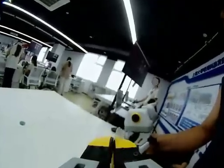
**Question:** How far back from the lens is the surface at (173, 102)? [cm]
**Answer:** 262.5 centimetres.

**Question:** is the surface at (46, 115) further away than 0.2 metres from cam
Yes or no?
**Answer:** Yes.

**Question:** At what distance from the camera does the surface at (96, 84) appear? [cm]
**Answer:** 473.1 centimetres.

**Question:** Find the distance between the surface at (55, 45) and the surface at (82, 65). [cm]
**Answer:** 248.1 centimetres.

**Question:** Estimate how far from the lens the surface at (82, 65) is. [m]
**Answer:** 5.088 metres.

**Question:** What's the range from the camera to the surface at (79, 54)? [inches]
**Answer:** 207.4 inches.

